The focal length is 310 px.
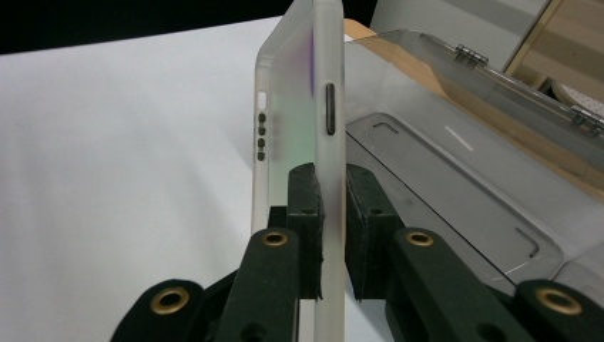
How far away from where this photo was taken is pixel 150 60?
390mm

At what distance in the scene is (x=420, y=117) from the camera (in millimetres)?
371

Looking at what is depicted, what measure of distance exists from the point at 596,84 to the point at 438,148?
1.150 metres

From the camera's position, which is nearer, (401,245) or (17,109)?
(401,245)

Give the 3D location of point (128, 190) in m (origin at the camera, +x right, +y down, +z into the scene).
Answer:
(-0.142, 0.016, 0.254)

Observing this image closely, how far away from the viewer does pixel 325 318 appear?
8.0 centimetres

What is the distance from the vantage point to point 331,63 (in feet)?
0.276

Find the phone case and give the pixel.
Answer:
[304, 120]

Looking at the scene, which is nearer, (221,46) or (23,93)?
(23,93)

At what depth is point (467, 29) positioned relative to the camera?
4.150 ft

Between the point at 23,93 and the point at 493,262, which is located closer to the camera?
the point at 493,262

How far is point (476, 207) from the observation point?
0.283 m

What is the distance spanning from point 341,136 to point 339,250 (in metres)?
0.030

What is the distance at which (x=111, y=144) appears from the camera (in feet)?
0.939

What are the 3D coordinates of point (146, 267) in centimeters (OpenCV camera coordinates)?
(-10.7, 6.7, 21.3)

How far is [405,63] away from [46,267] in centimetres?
35.5

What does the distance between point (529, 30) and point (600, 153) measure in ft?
3.921

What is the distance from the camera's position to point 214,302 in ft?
0.199
